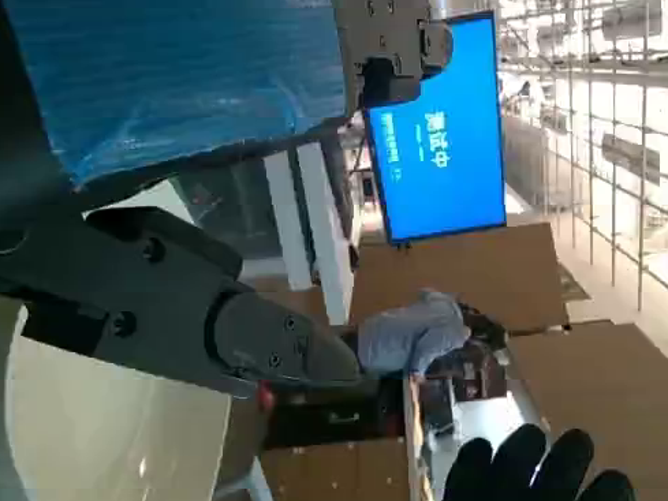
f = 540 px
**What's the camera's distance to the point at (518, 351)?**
3.33 meters

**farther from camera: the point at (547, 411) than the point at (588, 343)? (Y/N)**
N

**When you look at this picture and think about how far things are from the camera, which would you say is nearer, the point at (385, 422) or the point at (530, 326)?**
the point at (385, 422)

